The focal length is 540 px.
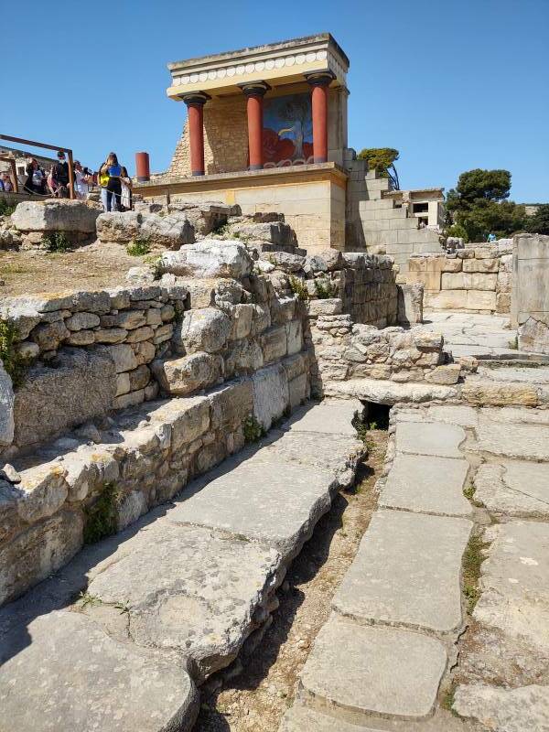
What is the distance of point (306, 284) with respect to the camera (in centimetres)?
616

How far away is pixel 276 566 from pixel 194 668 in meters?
0.67

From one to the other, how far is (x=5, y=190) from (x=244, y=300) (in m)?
7.68

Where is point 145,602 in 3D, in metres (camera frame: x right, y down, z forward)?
(-0.53, 0.97, 2.22)

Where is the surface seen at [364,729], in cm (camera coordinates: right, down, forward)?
(30, 122, 183)

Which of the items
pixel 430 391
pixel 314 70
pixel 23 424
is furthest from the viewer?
pixel 314 70

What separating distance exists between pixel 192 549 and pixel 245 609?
509 millimetres

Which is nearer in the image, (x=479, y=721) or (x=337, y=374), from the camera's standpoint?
(x=479, y=721)

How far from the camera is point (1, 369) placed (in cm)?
260

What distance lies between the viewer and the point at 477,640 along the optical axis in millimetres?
2250

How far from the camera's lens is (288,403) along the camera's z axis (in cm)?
533

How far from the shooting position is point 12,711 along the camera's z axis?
5.62ft

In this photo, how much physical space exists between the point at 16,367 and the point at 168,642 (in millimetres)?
1545

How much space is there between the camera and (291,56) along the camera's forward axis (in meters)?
15.8

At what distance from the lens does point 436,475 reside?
3.85m

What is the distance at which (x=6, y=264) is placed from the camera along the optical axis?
521cm

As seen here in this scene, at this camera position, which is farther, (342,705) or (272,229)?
(272,229)

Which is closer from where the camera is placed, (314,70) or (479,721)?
(479,721)

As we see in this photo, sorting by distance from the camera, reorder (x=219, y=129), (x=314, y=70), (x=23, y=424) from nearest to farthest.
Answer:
1. (x=23, y=424)
2. (x=314, y=70)
3. (x=219, y=129)

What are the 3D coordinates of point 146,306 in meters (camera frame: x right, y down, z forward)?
(-0.89, -0.42, 3.80)

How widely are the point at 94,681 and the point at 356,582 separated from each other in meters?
1.29

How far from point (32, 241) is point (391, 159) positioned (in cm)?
3531

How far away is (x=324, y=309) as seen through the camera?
607 centimetres
